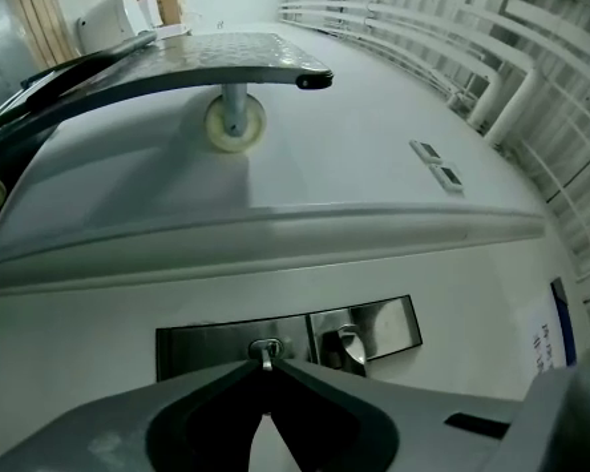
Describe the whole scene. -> A gripper with black fingertips reaches toward a shiny metal panel set into a large white surface. Behind it are a raised flat panel on a metal post with a round base, and two small rectangular devices with screens. White pipes run along the wall at the upper right.
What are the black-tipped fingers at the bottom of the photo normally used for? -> Gripping and holding objects
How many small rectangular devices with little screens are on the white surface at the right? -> Two
Compared to the spot seen at (x=223, y=347), how much farther from the lens is the spot at pixel (x=114, y=157)? A rough figure will do. -> roughly 8 in
